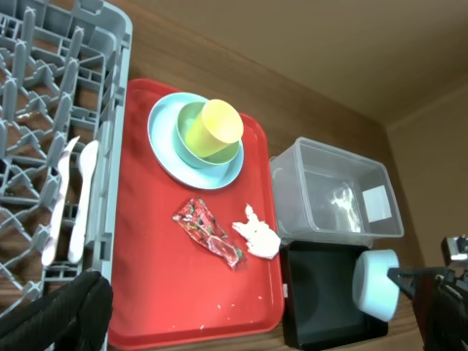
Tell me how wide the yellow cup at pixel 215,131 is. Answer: approximately 2.6 inches
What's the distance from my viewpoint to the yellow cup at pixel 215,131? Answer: approximately 18.9 inches
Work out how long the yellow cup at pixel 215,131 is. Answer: approximately 3.8 inches
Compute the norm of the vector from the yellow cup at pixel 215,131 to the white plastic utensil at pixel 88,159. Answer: approximately 7.0 inches
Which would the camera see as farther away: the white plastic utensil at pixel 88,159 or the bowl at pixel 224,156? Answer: the bowl
